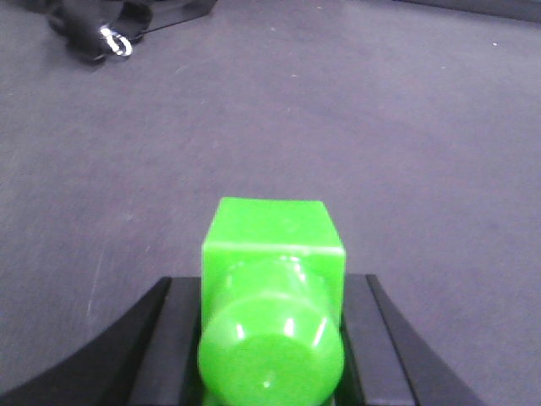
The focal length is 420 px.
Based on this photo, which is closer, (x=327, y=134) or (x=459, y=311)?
(x=459, y=311)

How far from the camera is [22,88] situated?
1.522ft

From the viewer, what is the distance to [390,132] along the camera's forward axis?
52.1cm

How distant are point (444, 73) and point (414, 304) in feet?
1.390

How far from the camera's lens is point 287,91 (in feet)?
1.782

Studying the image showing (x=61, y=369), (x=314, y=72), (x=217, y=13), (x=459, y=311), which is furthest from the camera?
(x=217, y=13)

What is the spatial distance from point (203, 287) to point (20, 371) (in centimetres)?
25.3

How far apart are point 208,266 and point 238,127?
39.4cm

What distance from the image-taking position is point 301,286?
8.8 cm

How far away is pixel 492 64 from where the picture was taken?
2.263ft

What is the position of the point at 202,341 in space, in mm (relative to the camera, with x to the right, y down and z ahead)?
(-12, 32, 85)

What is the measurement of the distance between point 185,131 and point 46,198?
0.156 meters

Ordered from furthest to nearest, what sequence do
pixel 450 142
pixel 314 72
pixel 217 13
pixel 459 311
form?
pixel 217 13
pixel 314 72
pixel 450 142
pixel 459 311

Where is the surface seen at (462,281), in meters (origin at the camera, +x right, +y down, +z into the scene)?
(0.183, 0.089, 0.384)

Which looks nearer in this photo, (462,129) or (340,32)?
(462,129)

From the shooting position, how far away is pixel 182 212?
0.385 metres

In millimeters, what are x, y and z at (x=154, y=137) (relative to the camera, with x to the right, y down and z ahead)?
(-115, -50, 445)

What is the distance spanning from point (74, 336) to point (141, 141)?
208 mm

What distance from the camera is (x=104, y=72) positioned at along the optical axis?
50.4cm

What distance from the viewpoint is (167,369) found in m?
0.082

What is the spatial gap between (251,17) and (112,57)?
244 millimetres

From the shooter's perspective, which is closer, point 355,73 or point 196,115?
point 196,115

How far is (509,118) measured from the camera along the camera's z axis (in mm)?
585
